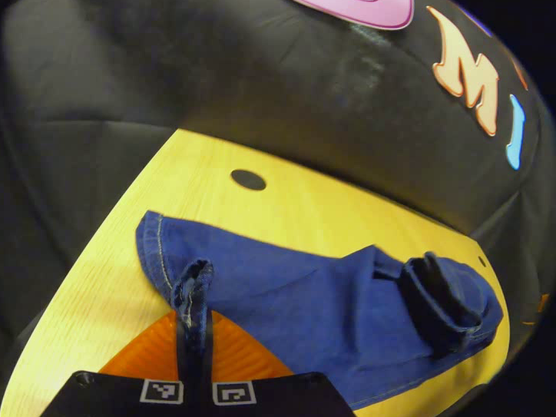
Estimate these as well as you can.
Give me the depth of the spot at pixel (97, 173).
Maybe 38 centimeters.

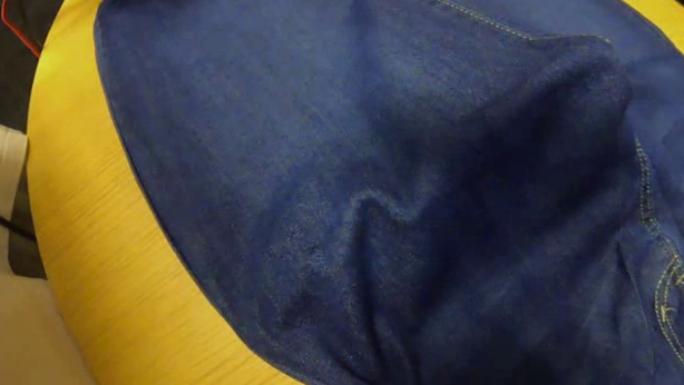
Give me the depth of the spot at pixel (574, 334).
Maybe 11 centimeters.

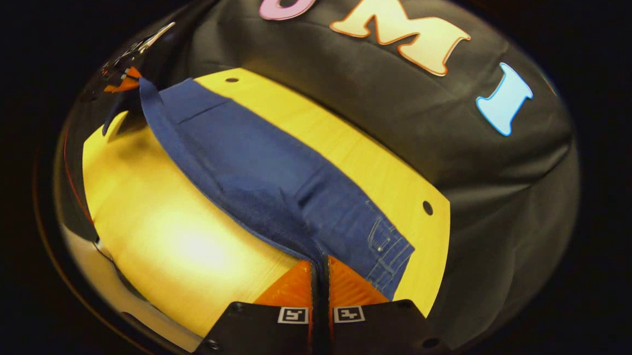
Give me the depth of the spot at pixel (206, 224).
Maybe 23 centimeters.

